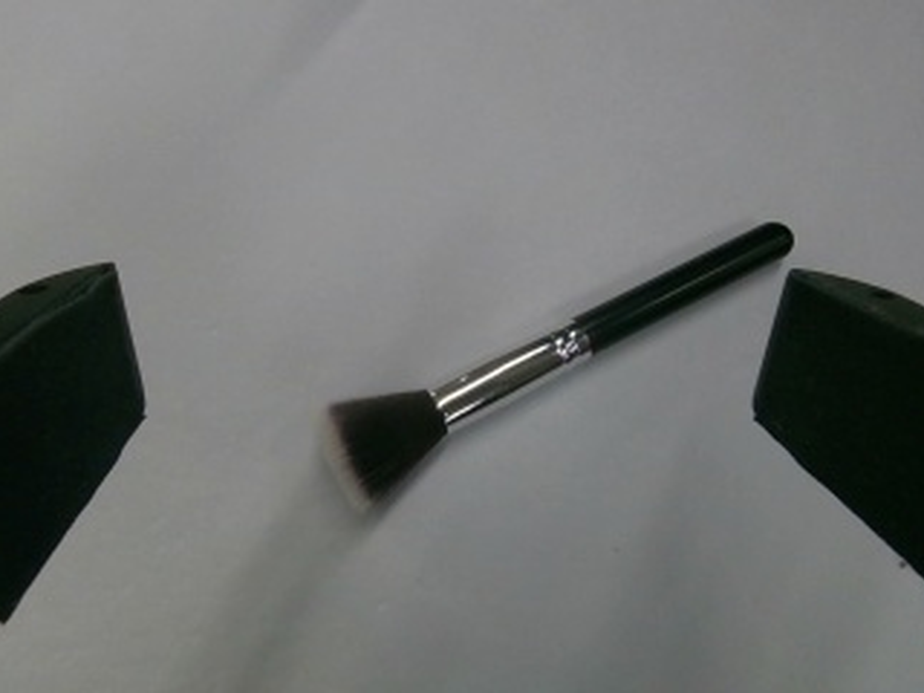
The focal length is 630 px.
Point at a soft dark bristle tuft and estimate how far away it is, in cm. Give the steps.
Location: (385, 431)
Opposite edges: (334, 466), (432, 405)
Apparent span = √((432 − 334)² + (466 − 405)²) = 115 px
Physical span ≈ 2.9 cm
Distance = focal length × physical span ÷ apparent span = 630 × 2.9 ÷ 115 = 15.9 cm
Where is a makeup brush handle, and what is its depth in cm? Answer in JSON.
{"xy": [757, 246], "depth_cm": 18.2}
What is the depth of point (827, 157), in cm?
20.3
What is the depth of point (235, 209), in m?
0.190
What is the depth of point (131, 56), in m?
0.204
